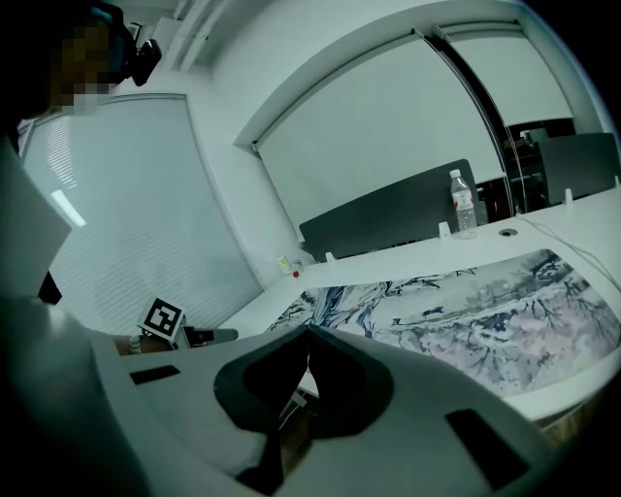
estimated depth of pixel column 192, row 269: 0.594m.
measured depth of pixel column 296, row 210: 0.968m.
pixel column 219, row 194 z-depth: 0.738m.
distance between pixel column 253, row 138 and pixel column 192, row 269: 0.970m.
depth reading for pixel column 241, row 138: 0.822m.
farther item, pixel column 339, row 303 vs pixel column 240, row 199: Pixel column 240, row 199.
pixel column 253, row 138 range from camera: 0.876m.
